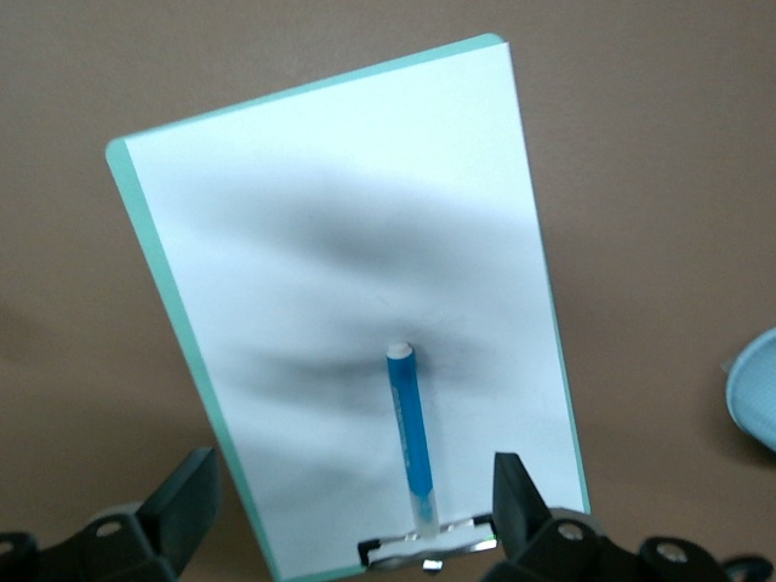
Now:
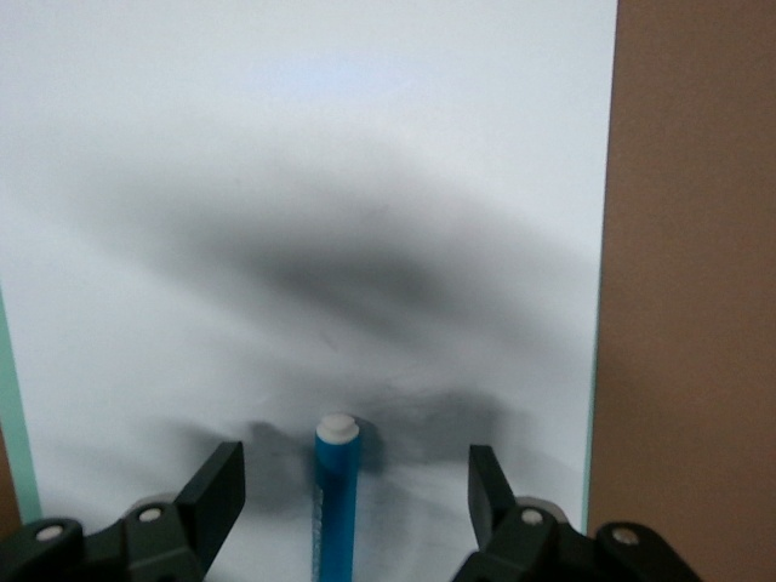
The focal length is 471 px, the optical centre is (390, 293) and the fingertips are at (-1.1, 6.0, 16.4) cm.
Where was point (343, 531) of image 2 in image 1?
[416, 416]
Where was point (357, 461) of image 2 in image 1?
[415, 370]
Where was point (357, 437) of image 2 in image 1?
[411, 354]
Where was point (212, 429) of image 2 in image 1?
[319, 356]
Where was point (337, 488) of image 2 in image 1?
[406, 388]
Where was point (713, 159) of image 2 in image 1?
[592, 139]
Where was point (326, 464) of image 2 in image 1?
[396, 375]
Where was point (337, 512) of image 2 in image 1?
[409, 404]
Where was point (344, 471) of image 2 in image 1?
[408, 377]
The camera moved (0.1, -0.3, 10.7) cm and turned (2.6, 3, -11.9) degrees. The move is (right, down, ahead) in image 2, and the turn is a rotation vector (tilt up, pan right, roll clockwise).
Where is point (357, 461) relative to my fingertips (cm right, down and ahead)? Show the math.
In image 1: (415, 370)
Lens distortion: small
With the camera's turn undone = (415, 370) rotated by (-2.6, -3, 11.9) degrees = (372, 393)
Disparity in y = 393 − 461 = -68 px
Pixels from centre = 393 − 293 = 100 px
Depth = (focal length × move down − pixels from centre × move ahead) ÷ disparity = (471 × (-0.3) − 100 × 10.7) ÷ (-68) = (-141.3 − 1070) ÷ (-68) = -1211.3 ÷ (-68) = 17.8 cm
Right of the camera = (x − centre x) × depth ÷ focal length = (357 − 390) × 17.8 ÷ 471 = -1.2 cm
Down from the camera = (y − centre y) × depth ÷ focal length = (461 − 293) × 17.8 ÷ 471 = 6.3 cm
Offset = (right, down, depth) − fingertips = (-1.2, 6.3, 17.8) − (-1.1, 6.0, 16.4) = (-0.1, 0.3, 1.4) cm
Is that point where the fingertips would close? maybe
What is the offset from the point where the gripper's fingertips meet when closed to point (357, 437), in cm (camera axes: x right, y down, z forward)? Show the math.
In image 1: (411, 354)
Lens distortion: small
With the camera's turn undone = (411, 354) rotated by (-2.6, -3, 11.9) degrees = (371, 376)
Disparity in y = 376 − 437 = -61 px
Pixels from centre = 376 − 293 = 83 px
Depth = (focal length × move down − pixels from centre × move ahead) ÷ disparity = (471 × (-0.3) − 83 × 10.7) ÷ (-61) = (-141.3 − 888.1) ÷ (-61) = -1029.4 ÷ (-61) = 16.9 cm
Right of the camera = (x − centre x) × depth ÷ focal length = (357 − 390) × 16.9 ÷ 471 = -1.2 cm
Down from the camera = (y − centre y) × depth ÷ focal length = (437 − 293) × 16.9 ÷ 471 = 5.2 cm
Offset = (right, down, depth) − fingertips = (-1.2, 5.2, 16.9) − (-1.1, 6.0, 16.4) = (-0.1, -0.8, 0.5) cm
Is that point where the fingertips would close? maybe
